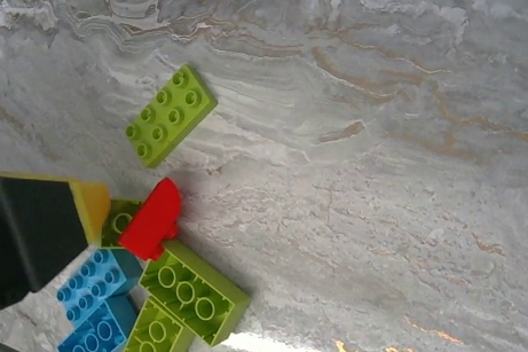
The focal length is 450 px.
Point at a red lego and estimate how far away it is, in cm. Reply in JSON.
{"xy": [151, 226], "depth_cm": 25.3}
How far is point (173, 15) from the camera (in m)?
0.289
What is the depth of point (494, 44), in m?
0.201
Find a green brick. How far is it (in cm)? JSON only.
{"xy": [182, 103], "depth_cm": 27.5}
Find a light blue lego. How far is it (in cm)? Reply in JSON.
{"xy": [110, 272], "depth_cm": 29.1}
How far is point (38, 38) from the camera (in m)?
0.355
